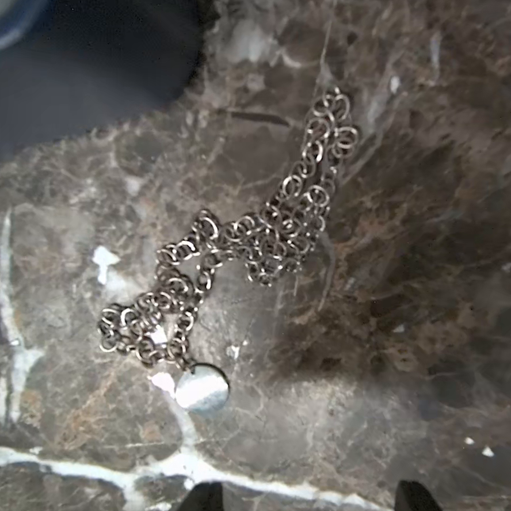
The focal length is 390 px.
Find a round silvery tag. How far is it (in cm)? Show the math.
Pixel: (202, 385)
Edge pixels: (177, 382), (228, 395)
Size in the image = sqrt((228 - 177)^2 + (395 - 382)^2) = 53 px
True size ≈ 1.8 cm
Depth = focal length * true size / size in the image = 390 * 1.8 / 53 = 13.2 cm
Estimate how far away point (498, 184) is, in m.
0.115
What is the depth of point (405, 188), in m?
0.117
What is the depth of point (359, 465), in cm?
13.9
